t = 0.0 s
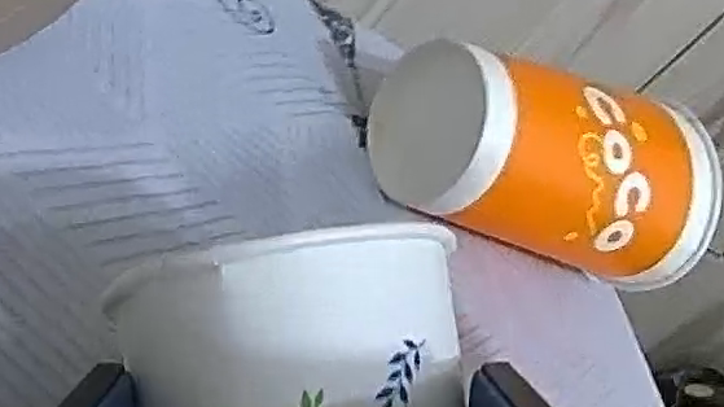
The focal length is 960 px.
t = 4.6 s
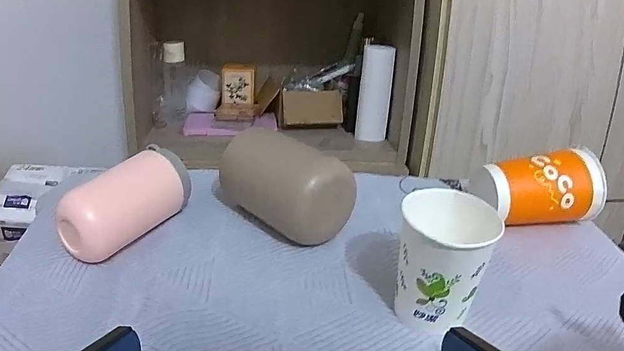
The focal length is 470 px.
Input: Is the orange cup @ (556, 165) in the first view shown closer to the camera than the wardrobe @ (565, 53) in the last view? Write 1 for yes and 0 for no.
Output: 1
